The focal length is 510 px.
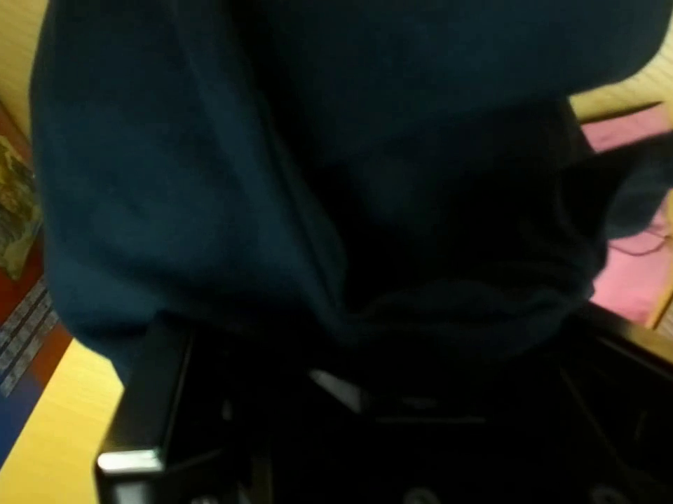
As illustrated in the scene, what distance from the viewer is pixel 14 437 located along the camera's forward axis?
19.3cm

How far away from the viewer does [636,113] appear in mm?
296

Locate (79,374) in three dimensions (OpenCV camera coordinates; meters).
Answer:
(-0.180, 0.086, 0.350)

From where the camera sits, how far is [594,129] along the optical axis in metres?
0.297

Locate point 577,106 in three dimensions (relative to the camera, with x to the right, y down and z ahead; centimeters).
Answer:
(13.2, -8.1, 29.4)

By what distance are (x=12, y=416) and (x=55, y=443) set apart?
0.217 metres

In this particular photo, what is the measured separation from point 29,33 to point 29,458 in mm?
311

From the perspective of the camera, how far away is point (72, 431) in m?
0.372

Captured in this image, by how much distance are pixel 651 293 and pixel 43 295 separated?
344 millimetres

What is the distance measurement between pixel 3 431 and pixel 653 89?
13.88 inches

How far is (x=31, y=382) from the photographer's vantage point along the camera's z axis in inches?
8.32

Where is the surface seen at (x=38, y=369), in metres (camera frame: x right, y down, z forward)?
(-0.131, 0.052, 0.218)

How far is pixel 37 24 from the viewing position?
251 millimetres

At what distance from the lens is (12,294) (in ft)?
0.712

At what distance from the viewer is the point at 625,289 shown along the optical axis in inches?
12.71

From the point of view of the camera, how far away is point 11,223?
233 millimetres
